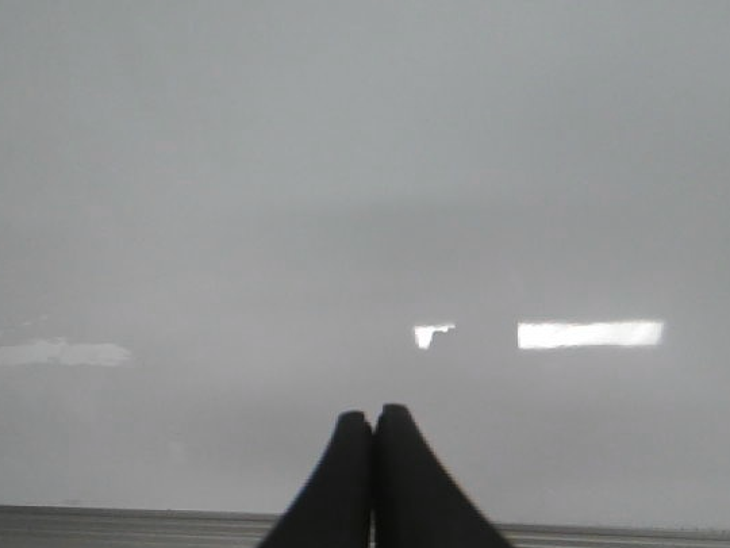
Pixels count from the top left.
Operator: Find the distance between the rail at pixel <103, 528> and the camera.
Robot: I'd estimate 265 mm.
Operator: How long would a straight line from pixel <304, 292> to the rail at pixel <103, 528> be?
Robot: Around 124 mm.
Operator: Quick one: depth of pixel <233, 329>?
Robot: It's 259 mm away.
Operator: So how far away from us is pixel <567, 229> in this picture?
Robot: Depth: 236 mm.
